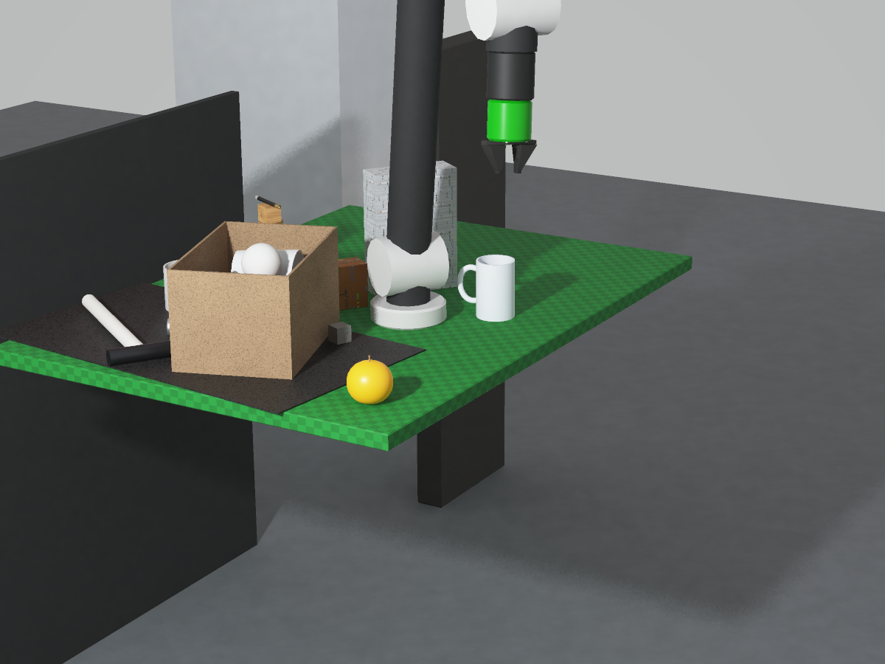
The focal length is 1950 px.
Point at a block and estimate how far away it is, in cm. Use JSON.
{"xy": [339, 333], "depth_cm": 324.4}
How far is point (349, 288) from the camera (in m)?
3.427
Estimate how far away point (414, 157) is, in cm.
323.1
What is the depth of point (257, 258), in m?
3.188
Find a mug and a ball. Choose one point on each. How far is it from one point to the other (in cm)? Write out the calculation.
Mug: pixel (492, 287), depth ≈ 334.9 cm
Ball: pixel (261, 260), depth ≈ 318.7 cm
Difference in the image plane ≈ 38.4 cm
Depth difference = 334.9 - 318.7 = 16.2 cm
Total distance = √(difference in the image plane² + depth difference²) = √(38.4² + 16.2²) = 41.7 cm
